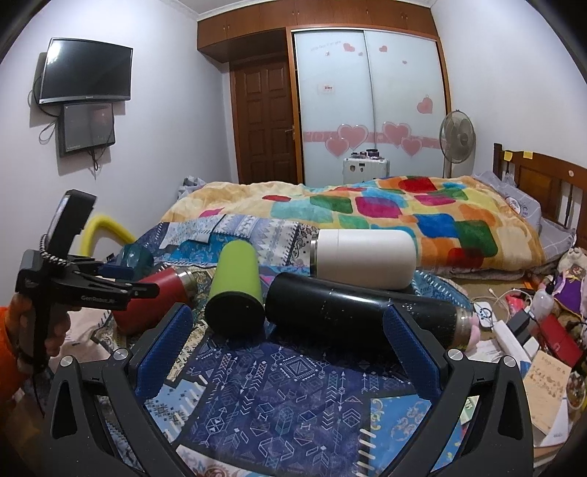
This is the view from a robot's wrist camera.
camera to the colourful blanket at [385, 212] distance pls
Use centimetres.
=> Its depth is about 69.7 centimetres.
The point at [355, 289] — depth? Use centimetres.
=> Looks like 20.7 centimetres.
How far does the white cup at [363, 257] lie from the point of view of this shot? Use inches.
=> Somewhere near 10.5 inches.
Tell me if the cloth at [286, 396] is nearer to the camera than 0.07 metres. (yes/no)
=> no
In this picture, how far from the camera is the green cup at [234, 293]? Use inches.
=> 8.5 inches from the camera.
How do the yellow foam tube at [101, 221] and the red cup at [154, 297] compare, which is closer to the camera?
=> The red cup.
